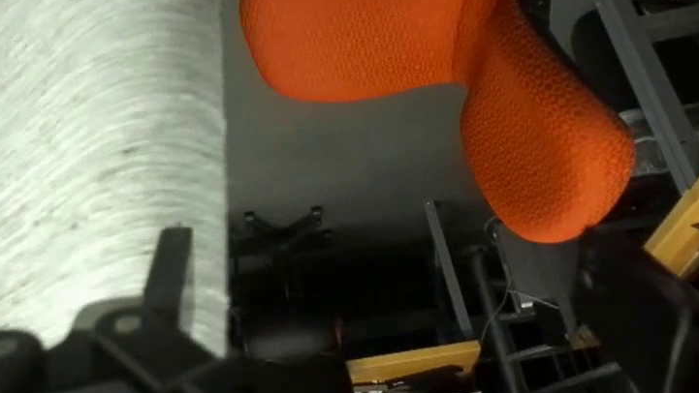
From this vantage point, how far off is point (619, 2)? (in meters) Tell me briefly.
From where the picture was taken, point (619, 2) is about 2.38 meters away.
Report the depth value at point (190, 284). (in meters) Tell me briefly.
Point (190, 284) lies at roughly 0.14 meters from the camera.
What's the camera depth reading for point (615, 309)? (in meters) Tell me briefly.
The distance between the lens and point (615, 309) is 0.15 meters.
